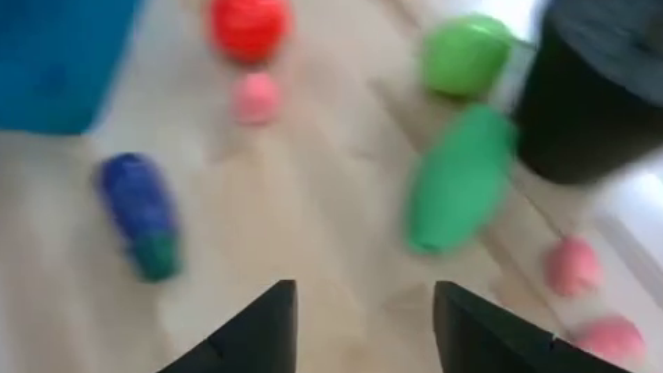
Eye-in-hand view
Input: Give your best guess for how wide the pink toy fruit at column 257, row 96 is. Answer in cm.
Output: 2.9 centimetres
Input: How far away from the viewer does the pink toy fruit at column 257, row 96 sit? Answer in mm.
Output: 285 millimetres
